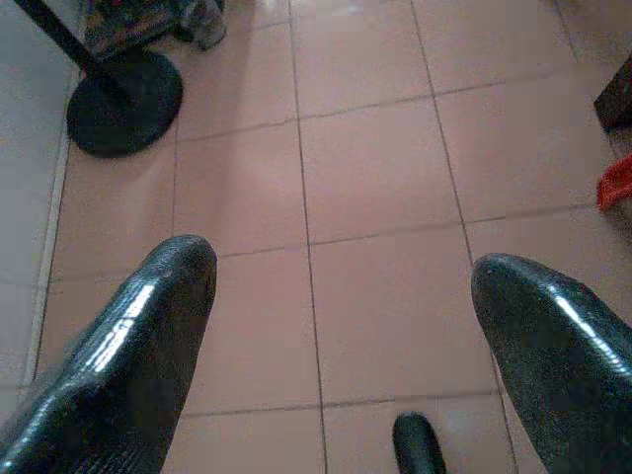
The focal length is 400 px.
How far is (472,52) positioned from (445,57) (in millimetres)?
58

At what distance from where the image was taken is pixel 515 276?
8.4 cm

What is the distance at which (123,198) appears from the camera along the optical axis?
0.907m

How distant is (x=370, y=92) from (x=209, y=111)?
377 mm

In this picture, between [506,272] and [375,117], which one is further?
[375,117]

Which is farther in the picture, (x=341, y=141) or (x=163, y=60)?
(x=163, y=60)

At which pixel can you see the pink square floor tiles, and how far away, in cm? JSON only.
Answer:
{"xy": [374, 168], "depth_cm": 82.6}

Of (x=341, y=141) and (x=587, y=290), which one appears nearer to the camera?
(x=587, y=290)

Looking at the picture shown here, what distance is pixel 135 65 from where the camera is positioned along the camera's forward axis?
98.4 cm

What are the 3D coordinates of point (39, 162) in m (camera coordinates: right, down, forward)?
(-0.620, -0.170, 0.885)

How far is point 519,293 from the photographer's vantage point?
81 millimetres

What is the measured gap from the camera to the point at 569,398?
0.066 metres

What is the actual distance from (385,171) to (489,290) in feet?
2.454

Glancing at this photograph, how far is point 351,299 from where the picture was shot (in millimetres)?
752

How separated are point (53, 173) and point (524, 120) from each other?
1043mm

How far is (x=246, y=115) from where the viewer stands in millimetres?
918

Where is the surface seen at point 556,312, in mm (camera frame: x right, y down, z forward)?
(42, 13, 69)

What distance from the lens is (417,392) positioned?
67.5 cm
